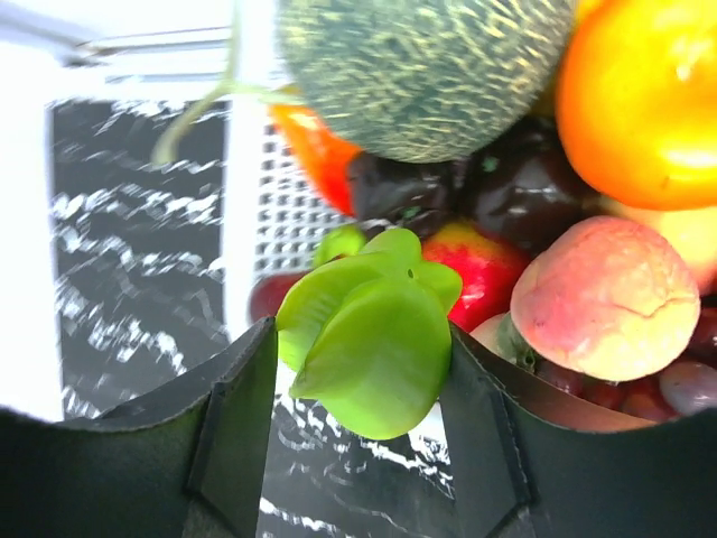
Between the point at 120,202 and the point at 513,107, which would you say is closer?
the point at 513,107

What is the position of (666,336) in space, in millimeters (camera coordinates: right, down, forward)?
(104, 21, 148)

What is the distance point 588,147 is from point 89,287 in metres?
0.550

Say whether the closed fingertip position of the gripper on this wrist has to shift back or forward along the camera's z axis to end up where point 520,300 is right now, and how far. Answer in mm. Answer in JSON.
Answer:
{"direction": "forward", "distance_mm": 25}

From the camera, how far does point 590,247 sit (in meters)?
0.160

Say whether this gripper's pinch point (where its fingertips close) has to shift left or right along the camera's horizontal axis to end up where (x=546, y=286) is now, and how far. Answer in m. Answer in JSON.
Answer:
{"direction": "right", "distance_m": 0.070}

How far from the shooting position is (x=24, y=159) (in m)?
0.500

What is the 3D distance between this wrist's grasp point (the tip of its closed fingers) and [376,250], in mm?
28

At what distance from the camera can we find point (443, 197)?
0.215 meters

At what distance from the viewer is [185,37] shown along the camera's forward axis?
40.3 centimetres

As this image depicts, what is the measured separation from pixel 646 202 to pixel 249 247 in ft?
0.673

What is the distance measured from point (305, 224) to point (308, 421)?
0.635ft

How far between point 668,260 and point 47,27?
0.584m

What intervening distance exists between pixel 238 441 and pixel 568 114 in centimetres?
15.2

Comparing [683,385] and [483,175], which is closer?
[683,385]

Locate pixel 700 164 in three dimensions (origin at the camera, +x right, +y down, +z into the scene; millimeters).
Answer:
(107, -35, 137)

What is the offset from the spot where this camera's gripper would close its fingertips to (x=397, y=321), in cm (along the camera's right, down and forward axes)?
(1.2, -0.6, -2.4)

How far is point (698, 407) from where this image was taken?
0.155 m

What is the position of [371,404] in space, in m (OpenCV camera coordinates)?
(0.003, 0.040, 0.136)

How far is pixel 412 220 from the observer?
22.0cm

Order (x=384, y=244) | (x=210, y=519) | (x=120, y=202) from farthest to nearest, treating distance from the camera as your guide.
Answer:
(x=120, y=202), (x=384, y=244), (x=210, y=519)

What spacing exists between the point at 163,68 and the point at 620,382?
455 millimetres

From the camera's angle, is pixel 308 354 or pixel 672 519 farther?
pixel 308 354

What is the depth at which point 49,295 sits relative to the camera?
0.552 m

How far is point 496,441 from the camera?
8.2 cm

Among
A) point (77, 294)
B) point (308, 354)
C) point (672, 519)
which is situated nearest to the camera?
point (672, 519)

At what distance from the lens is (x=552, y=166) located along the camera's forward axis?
18.4cm
